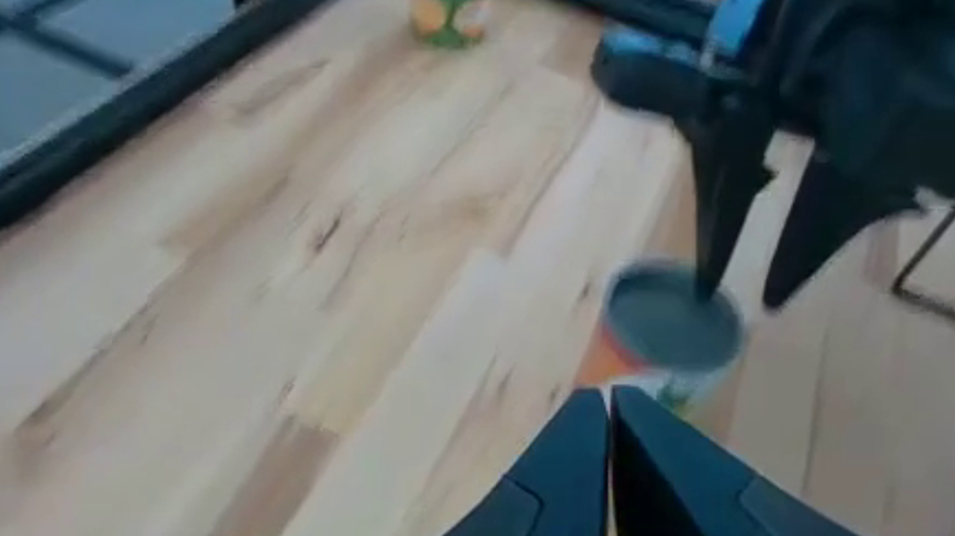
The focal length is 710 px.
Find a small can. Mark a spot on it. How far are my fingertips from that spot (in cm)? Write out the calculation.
Where the fingertips would meet: pixel (606, 420), depth ≈ 11.0 cm
Small can: pixel (668, 341), depth ≈ 31.3 cm
Ahead = object depth - fingertip depth = 31.3 - 11.0 = 20.3 cm
Right of the fingertips ≈ 4.6 cm
Down from the fingertips ≈ 0.1 cm
Total distance = sqrt(ahead^2 + right^2 + down^2) = sqrt(20.3^2 + 4.6^2 + 0.1^2) = 20.8 cm
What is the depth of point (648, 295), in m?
0.324
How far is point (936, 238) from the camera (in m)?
0.510
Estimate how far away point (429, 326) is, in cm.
39.6
